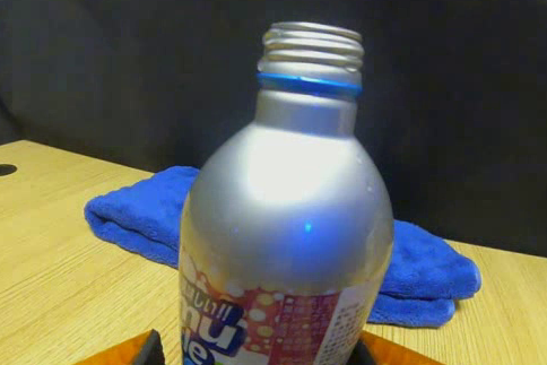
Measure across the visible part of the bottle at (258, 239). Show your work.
Real size ≈ 5.5 cm
Opposite edges: (181, 239), (392, 239)
Size in the image = 392 − 181 = 211 px
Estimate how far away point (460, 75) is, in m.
0.28
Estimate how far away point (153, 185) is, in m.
0.36
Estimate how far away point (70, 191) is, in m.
0.42
